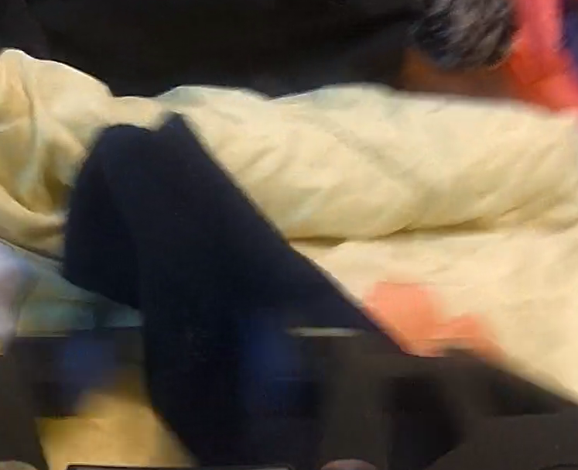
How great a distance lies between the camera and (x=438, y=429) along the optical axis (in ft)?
0.25

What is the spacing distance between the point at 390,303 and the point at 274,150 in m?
0.07

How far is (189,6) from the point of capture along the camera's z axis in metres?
0.22

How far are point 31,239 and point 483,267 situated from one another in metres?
0.20

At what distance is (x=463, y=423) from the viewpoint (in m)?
0.07

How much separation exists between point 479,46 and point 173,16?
284 millimetres

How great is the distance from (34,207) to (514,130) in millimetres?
252

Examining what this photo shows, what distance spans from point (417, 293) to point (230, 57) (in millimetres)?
125

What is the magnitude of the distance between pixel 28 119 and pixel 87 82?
0.03 m

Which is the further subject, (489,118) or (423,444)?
(489,118)

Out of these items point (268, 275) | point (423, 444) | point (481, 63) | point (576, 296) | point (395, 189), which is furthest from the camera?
point (481, 63)

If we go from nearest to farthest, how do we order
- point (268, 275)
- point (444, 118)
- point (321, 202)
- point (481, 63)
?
point (268, 275) → point (321, 202) → point (444, 118) → point (481, 63)

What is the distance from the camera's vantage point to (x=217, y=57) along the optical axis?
0.765 feet

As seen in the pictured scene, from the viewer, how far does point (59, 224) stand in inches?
6.02

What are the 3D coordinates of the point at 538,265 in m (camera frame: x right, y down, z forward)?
(0.140, 0.020, 0.301)

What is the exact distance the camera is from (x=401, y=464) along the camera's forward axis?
7.1 centimetres

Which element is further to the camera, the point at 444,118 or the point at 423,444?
the point at 444,118

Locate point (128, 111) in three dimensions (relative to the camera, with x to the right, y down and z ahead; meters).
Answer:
(-0.050, -0.039, 0.175)

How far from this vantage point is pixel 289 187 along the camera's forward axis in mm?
206

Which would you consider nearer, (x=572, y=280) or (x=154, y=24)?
(x=154, y=24)

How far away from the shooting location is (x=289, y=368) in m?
0.09

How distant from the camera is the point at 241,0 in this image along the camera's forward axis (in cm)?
23.0

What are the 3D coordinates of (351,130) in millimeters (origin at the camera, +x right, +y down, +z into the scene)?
(27, -43, 240)
